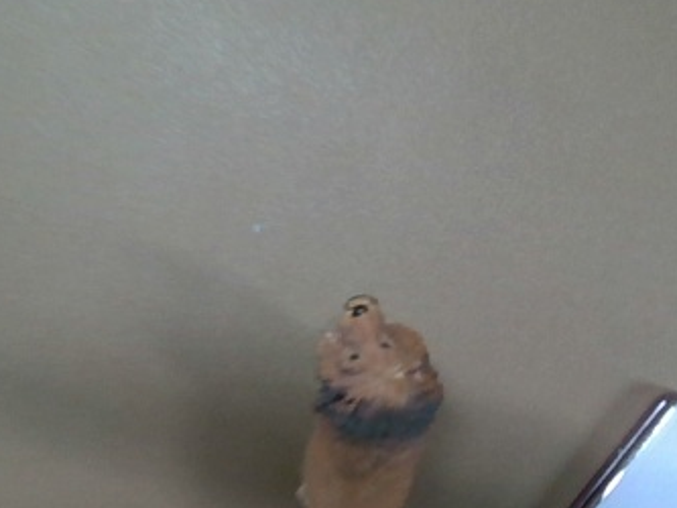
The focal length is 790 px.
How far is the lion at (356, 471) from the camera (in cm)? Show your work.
Actual size ~ 3.5 cm
Opposite edges: (303, 464), (414, 480)
Size in pixels = sqrt((414 - 303)**2 + (480 - 464)**2) = 112 px
Distance from the camera = focal length * actual size / size in pixels = 790 * 3.5 / 112 = 24.7 cm
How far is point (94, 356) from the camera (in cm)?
27.1
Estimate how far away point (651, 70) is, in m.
0.26
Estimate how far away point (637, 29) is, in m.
0.26
